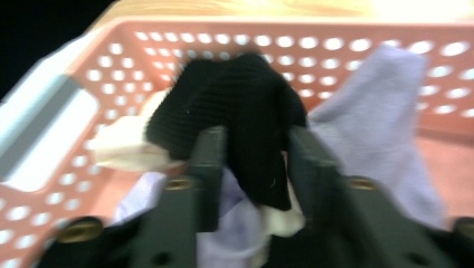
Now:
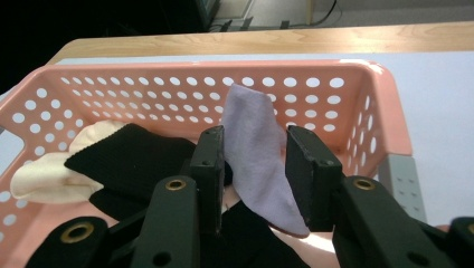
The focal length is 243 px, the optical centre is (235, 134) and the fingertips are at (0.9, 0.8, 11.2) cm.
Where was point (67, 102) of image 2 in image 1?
[139, 61]
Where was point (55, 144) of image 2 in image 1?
[124, 108]
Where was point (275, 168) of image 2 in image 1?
[406, 155]
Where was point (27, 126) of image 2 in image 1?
[101, 86]
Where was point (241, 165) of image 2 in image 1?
[366, 150]
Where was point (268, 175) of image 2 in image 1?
[400, 164]
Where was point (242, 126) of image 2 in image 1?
[376, 101]
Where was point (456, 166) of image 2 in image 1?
out of view
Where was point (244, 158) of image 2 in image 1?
[375, 141]
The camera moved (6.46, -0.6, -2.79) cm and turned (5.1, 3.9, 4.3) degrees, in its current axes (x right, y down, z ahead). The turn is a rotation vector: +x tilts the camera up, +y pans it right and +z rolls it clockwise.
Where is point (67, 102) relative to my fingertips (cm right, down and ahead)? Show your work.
Same point in image 1: (139, 61)
Lens distortion: small
Without the rotation = (139, 61) rotated by (-5.1, -3.9, -4.3) degrees = (117, 90)
Parallax in x = 117 - 67 = 50 px
Pixels from centre = 117 - 235 = -118 px
Depth = (focal length * move right - pixels from centre * move ahead) / parallax = (243 * 6.46 - (-118) * (-2.79)) / 50 = (1569.78 - 329.22) / 50 = 1240.56 / 50 = 24.8 cm
Right of the camera ≈ -17.3 cm
Down from the camera ≈ -3.3 cm
Offset = (right, down, depth) - fingertips = (-17.3, -3.3, 24.8) - (0.9, 0.8, 11.2) = (-18.2, -4.1, 13.6) cm
Would closing now pinch that exact spot? no
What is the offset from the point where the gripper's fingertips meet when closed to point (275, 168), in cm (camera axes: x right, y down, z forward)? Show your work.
Same point in image 1: (406, 155)
Lens distortion: small
Without the rotation = (406, 155) rotated by (-5.1, -3.9, -4.3) degrees = (386, 164)
Parallax in x = 386 - 275 = 111 px
Pixels from centre = 386 - 235 = 151 px
Depth = (focal length * move right - pixels from centre * move ahead) / parallax = (243 * 6.46 - 151 * (-2.79)) / 111 = (1569.78 - (-421.29)) / 111 = 1991.07 / 111 = 17.9 cm
Right of the camera = (x - centre x) * depth / focal length = (275 - 235) * 17.9 / 243 = 2.9 cm
Down from the camera = (y - centre y) * depth / focal length = (168 - 134) * 17.9 / 243 = 2.5 cm
Offset = (right, down, depth) - fingertips = (2.9, 2.5, 17.9) - (0.9, 0.8, 11.2) = (2.0, 1.7, 6.7) cm
Would closing now pinch that exact spot? no
